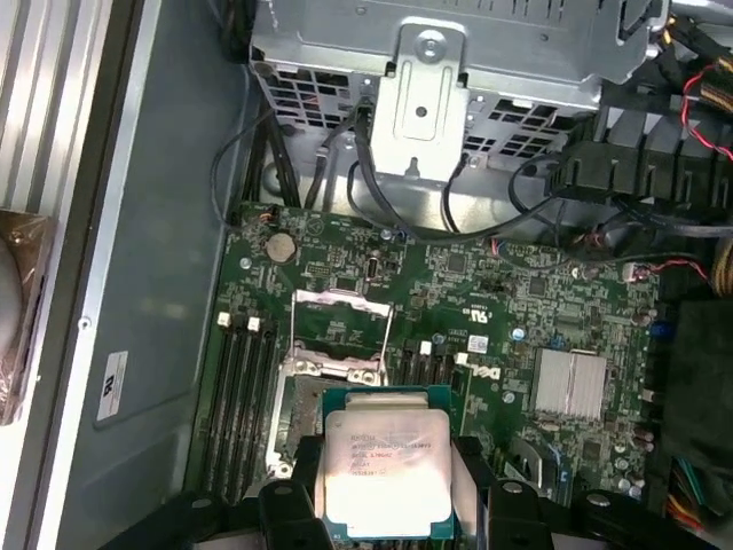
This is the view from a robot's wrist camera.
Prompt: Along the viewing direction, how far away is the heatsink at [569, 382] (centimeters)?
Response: 30.3

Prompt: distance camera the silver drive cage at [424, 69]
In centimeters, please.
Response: 24.3

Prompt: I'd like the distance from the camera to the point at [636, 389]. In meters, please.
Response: 0.310

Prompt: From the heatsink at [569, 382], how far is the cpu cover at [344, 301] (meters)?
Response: 0.161

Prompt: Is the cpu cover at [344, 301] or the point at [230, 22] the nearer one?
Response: point at [230, 22]

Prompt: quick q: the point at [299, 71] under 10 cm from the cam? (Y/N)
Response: N

